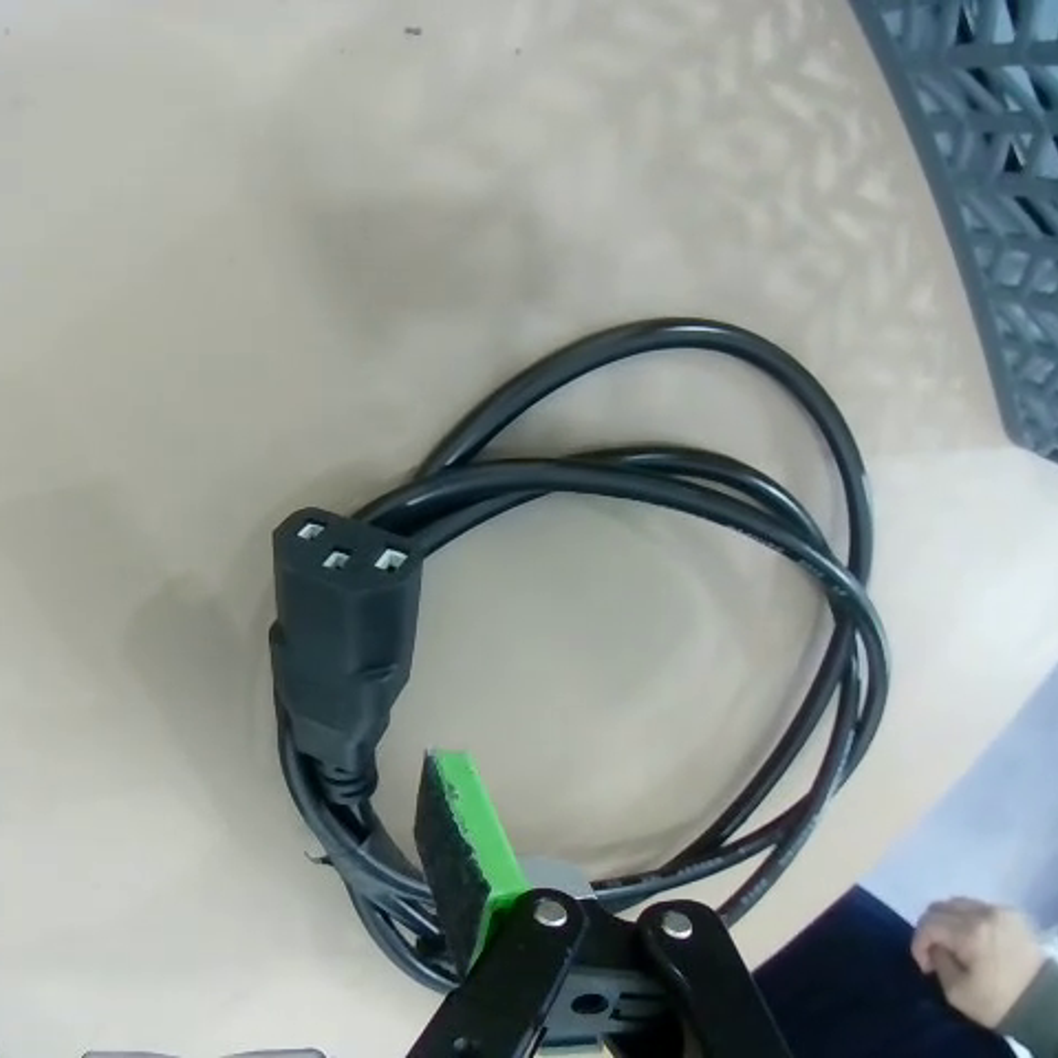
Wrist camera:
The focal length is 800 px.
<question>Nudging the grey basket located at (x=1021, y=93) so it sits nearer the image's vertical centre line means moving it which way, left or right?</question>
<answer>left</answer>
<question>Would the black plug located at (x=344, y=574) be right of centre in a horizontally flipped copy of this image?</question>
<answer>yes</answer>
